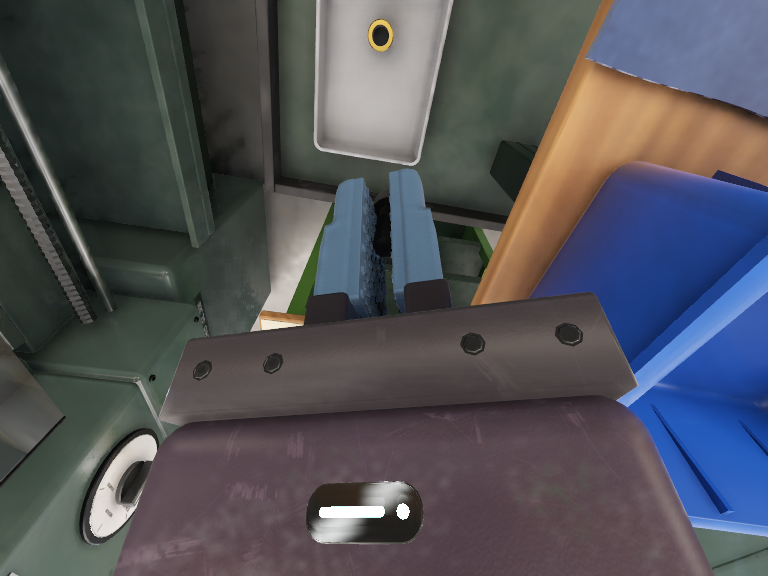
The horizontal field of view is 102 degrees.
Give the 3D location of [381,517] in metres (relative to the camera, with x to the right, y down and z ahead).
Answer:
(0.000, 0.036, 0.049)

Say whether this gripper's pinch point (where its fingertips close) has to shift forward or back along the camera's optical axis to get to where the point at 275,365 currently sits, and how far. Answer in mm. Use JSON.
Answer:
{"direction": "back", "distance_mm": 59}

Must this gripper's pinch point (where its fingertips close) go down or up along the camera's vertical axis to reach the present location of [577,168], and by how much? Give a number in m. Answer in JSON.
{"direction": "up", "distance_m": 0.033}

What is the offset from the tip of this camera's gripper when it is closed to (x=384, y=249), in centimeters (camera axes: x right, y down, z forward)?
(-0.1, 1.7, -1.6)

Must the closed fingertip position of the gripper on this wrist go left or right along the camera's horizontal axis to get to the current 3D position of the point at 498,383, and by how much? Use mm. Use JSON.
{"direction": "right", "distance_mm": 20}

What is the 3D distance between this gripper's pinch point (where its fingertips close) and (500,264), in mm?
106

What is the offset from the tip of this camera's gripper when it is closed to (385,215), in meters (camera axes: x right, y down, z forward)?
(-0.001, 0.002, -0.003)

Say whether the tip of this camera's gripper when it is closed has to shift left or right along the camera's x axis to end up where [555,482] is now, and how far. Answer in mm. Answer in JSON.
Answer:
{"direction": "right", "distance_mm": 25}

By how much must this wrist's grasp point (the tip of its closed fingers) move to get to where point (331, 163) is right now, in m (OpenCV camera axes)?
(-0.065, -0.122, 0.256)

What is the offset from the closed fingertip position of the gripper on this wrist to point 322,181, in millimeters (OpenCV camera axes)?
(-79, -104, 270)

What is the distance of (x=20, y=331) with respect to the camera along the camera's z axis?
21.55 inches

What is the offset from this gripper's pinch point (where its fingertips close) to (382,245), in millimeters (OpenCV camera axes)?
(-2, 16, -17)

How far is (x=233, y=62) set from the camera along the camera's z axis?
101.6 centimetres

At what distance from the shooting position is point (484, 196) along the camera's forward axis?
404 mm

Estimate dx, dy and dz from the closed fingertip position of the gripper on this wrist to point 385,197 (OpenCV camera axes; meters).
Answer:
(-0.001, -0.007, 0.003)

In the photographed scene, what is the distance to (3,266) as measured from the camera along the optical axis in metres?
0.51

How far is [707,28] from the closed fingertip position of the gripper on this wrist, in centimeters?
15.0

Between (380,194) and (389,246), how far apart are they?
0.04 metres
